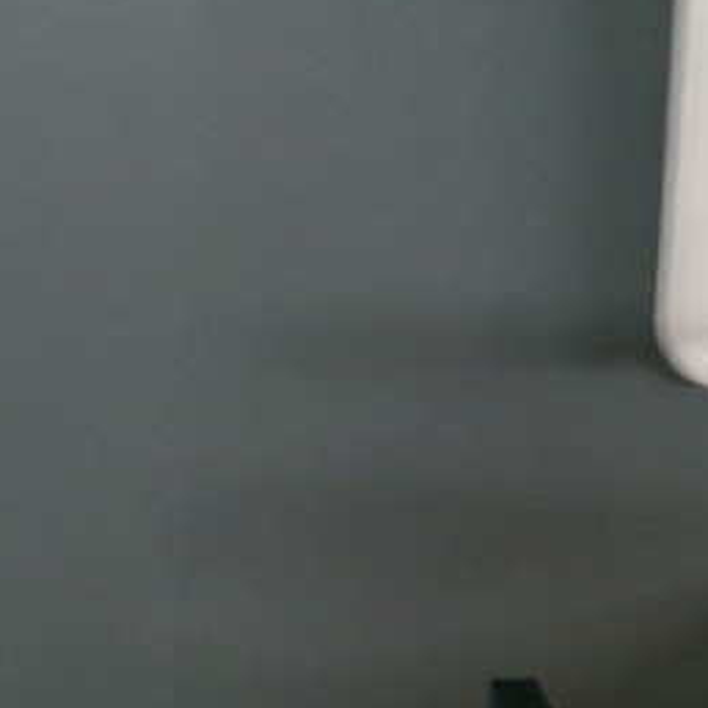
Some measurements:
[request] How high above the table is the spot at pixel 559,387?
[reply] 0.000 m
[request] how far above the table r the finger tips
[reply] 0.335 m
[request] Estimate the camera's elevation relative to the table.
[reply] 0.480 m
